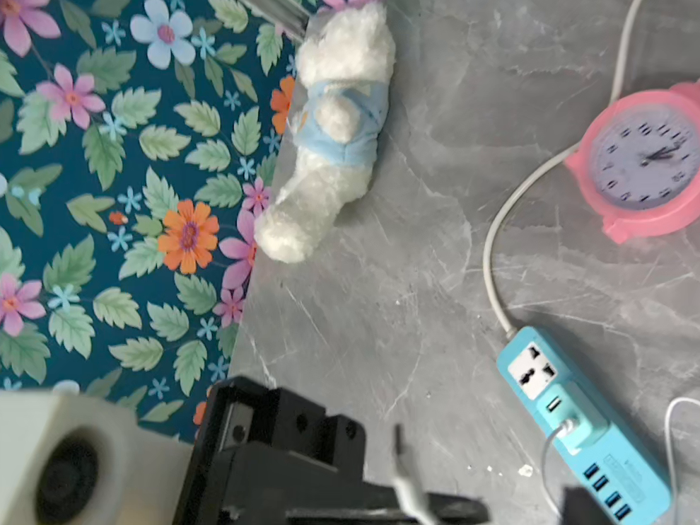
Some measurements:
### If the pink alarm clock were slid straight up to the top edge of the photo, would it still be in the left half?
no

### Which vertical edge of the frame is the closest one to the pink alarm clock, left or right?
right

